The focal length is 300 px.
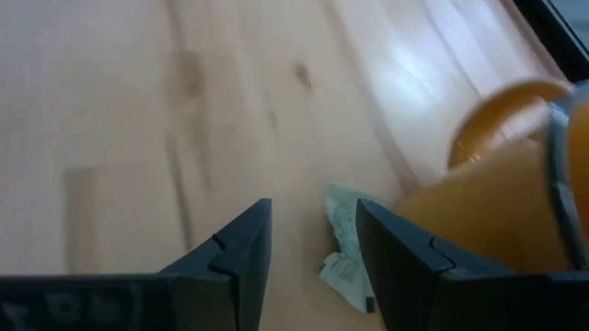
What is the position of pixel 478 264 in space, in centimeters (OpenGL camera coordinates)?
(4.0, -2.1, -6.4)

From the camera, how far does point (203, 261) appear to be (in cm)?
6.3

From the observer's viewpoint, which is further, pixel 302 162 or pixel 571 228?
pixel 302 162

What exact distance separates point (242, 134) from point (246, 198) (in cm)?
3.5

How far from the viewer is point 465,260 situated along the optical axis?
0.07m

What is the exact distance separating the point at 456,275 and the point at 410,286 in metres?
0.01

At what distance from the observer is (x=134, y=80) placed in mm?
155

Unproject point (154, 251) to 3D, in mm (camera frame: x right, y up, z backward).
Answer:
(-58, -37, -126)

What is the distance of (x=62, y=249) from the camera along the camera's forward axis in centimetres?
11.7

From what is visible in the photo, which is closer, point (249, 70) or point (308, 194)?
point (308, 194)

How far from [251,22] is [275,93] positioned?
56mm

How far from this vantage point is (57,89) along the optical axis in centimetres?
14.1

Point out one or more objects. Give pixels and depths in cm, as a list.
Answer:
- amber mug [497,202]: 9.7 cm

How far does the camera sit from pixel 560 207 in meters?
0.08

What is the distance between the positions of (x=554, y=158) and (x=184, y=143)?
0.470 feet

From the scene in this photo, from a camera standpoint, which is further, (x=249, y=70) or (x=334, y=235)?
(x=249, y=70)

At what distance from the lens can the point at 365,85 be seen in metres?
0.20

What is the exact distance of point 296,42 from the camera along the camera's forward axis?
19.9cm
